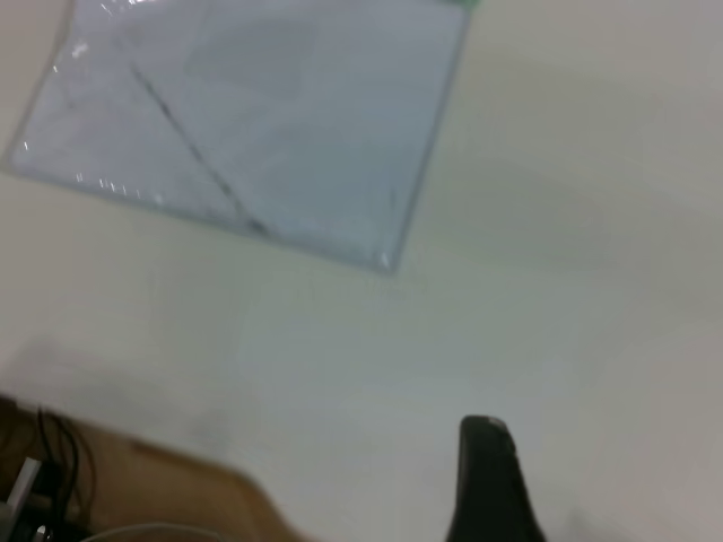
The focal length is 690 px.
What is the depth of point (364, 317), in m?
0.468
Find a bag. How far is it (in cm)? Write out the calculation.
Location: (260, 112)
Endpoints: (63, 41), (433, 141)
Apparent size = sqrt((433 - 63)**2 + (141 - 41)**2) = 383 px
True size ~ 31.3 cm
Distance from the camera = focal length * true size / apparent size = 690 * 31.3 / 383 = 56.4 cm
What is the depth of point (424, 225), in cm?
48.2
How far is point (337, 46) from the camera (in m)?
0.531
